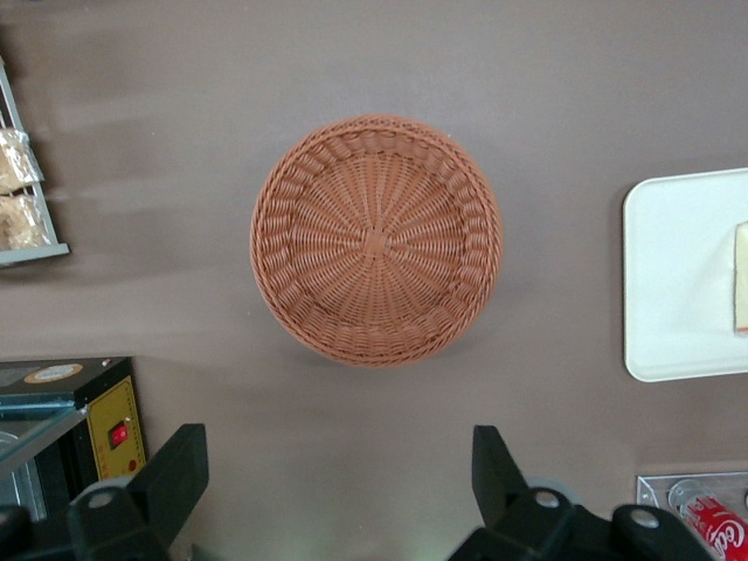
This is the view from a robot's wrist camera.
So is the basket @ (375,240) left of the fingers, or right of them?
right
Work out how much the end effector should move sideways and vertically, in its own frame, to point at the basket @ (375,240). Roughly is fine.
right 13 mm, then up 42 mm
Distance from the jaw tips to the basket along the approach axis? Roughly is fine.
419 mm
